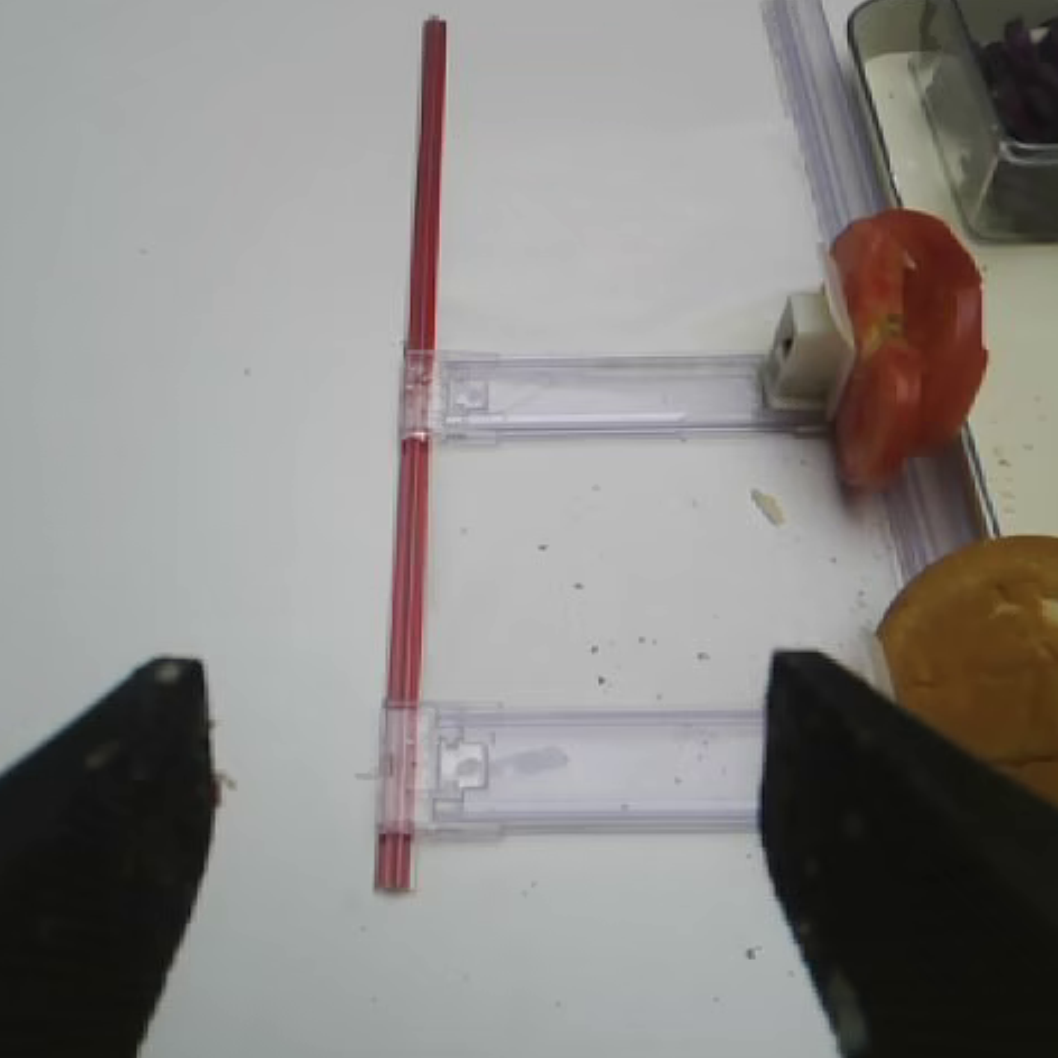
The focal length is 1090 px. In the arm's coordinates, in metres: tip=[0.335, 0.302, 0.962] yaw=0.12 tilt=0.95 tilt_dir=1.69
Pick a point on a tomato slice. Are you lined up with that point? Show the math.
Tomato slice: at (908, 276)
Going straight down, the gripper lands at: (480, 1004)
Error right in the image ≈ 0.140 m
Error up in the image ≈ 0.206 m
Image right, in the arm's axes = (cos(yaw), sin(yaw)) = (cos(0.12), sin(0.12)) = (0.993, 0.120)
Image up, in the arm's axes = (-sin(yaw), cos(yaw)) = (-0.120, 0.993)
Move = error right × image right + error up × image up = 0.140 × (0.993, 0.120) + 0.206 × (-0.120, 0.993) = (0.114, 0.221) m
Goal = tip + move = (0.335, 0.302) + (0.114, 0.221) = (0.449, 0.523) m
Length of the move = √(0.114² + 0.221²) = 0.249 m
Lined up (within 0.02 m)? 0.249 ≥ 0.02, so no
